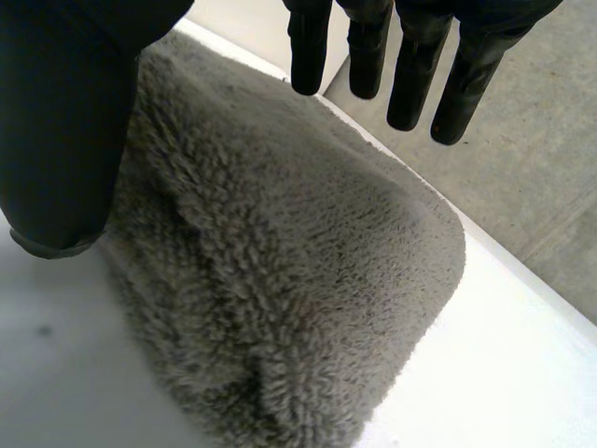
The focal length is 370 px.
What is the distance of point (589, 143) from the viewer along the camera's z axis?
0.561 metres

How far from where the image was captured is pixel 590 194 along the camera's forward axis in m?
0.557

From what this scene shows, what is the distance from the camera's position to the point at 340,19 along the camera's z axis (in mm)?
777

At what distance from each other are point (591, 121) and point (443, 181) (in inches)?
9.36

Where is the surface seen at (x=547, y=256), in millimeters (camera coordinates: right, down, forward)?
(407, 57, 588)

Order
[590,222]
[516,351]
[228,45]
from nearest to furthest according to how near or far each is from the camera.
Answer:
[516,351] → [590,222] → [228,45]

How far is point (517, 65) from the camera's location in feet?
2.079

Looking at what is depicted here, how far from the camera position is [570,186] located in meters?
0.574

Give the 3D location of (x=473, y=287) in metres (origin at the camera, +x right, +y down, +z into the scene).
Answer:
(0.153, 0.057, 0.314)

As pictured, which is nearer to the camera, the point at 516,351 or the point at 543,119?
the point at 516,351

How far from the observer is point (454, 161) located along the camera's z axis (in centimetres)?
69.5

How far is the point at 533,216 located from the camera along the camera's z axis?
1.983 ft

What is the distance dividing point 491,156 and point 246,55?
1.594 feet

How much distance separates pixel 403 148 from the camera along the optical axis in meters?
0.766

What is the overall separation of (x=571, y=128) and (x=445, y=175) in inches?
8.07

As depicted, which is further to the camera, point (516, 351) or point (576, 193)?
point (576, 193)

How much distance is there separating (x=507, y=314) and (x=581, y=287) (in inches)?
14.02

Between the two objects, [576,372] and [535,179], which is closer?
[576,372]

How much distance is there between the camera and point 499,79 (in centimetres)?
65.2

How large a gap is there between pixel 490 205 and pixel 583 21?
31.8 centimetres

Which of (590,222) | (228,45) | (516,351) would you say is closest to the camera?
(516,351)

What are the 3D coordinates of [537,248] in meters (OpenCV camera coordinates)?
(0.397, 0.045, 0.596)

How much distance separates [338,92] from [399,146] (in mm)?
222
